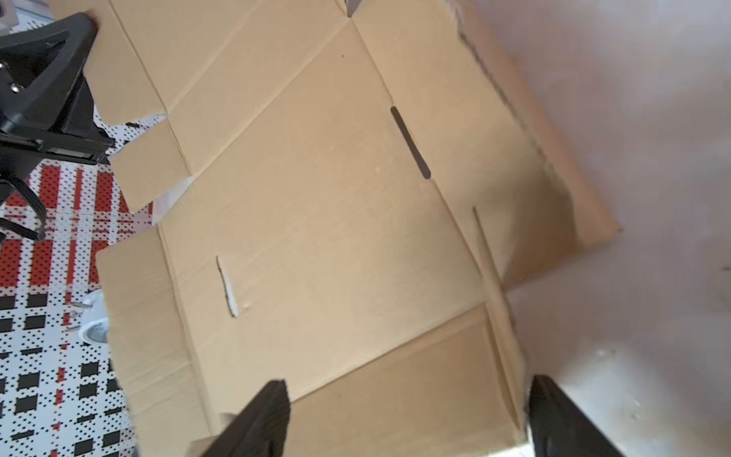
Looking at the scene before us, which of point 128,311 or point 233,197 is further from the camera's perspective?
point 128,311

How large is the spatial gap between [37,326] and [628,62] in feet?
2.646

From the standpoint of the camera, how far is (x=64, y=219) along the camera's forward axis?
0.640 metres

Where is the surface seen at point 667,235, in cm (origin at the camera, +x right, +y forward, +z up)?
(9.0, 9.2, -0.2)

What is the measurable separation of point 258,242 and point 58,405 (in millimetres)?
627

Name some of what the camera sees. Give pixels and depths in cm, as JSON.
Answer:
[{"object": "blank", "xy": [311, 184], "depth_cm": 19.2}]

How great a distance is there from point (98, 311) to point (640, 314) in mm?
594

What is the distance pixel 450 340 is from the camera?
5.58 inches

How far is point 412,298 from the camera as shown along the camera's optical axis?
0.505 ft

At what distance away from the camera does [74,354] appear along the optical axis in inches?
24.97

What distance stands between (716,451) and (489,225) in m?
0.086

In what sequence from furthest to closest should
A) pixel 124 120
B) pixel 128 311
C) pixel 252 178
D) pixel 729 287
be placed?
pixel 128 311
pixel 124 120
pixel 252 178
pixel 729 287

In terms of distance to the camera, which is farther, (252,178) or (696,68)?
(252,178)

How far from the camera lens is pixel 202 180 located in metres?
0.249

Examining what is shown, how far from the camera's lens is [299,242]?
7.83 inches

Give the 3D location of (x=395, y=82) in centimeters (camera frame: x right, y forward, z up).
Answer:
(1.5, 15.6, 6.4)

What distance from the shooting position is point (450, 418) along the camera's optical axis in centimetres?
13.8

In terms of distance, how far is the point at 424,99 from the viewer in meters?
0.146
